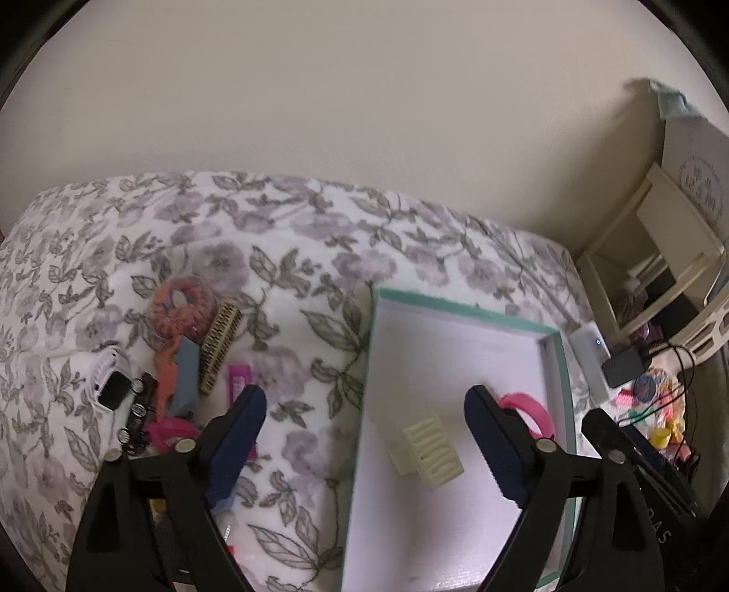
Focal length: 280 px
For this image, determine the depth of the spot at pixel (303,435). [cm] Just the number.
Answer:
20.7
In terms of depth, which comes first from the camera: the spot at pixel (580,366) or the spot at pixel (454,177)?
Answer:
spot at pixel (580,366)
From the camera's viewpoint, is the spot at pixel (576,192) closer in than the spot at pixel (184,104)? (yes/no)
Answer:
no
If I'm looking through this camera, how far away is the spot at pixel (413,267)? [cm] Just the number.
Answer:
31.8
